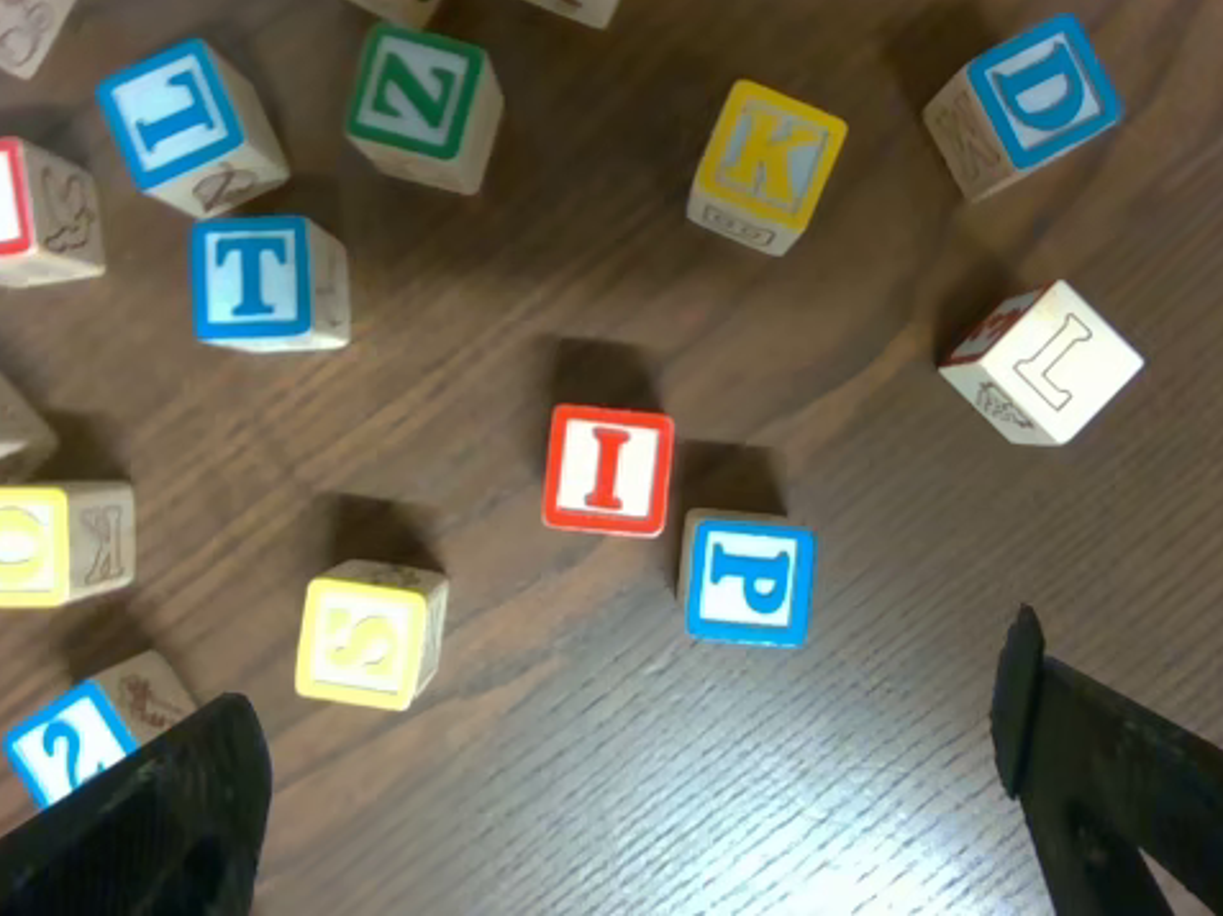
The block at (1042, 365) is the target; the vertical direction the blue-printed cube at (752, 552) needs to travel in the image is up.
Carrying the block at (1042, 365) to the blue-printed cube at (752, 552) means a horizontal move to the left in the frame.
